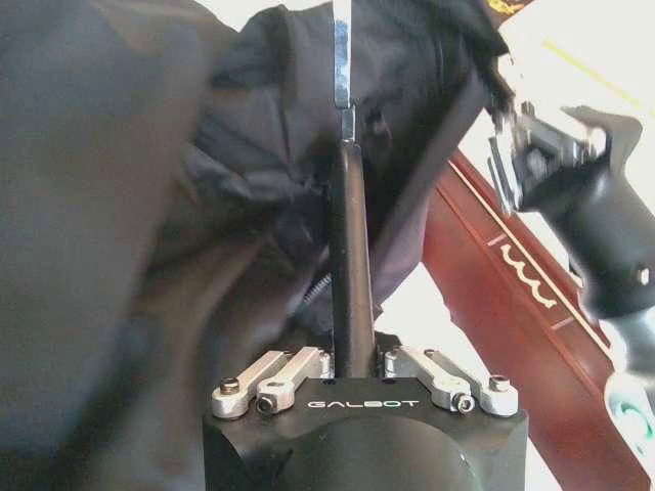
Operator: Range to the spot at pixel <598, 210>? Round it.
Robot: 23 centimetres.
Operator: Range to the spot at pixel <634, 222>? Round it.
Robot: 22 centimetres.
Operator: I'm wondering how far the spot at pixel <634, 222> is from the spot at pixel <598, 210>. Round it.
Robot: About 2 centimetres, straight-line.
